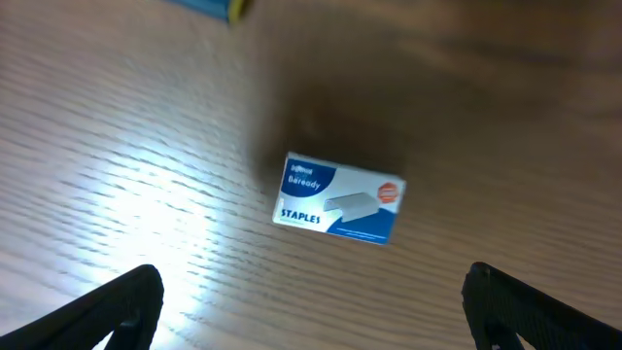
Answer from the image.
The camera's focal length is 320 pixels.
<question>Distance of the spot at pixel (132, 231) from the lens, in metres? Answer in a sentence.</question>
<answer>The distance from the camera to the spot at pixel (132, 231) is 0.147 metres.</answer>
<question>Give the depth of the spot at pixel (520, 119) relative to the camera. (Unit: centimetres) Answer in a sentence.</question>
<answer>The camera sees the spot at pixel (520, 119) at a depth of 14.4 centimetres.</answer>
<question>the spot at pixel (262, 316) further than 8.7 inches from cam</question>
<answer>No.</answer>
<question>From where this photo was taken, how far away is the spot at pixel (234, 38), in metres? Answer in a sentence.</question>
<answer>Looking through the camera, the spot at pixel (234, 38) is about 0.129 metres away.</answer>
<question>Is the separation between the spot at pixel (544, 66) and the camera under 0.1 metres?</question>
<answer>No.</answer>
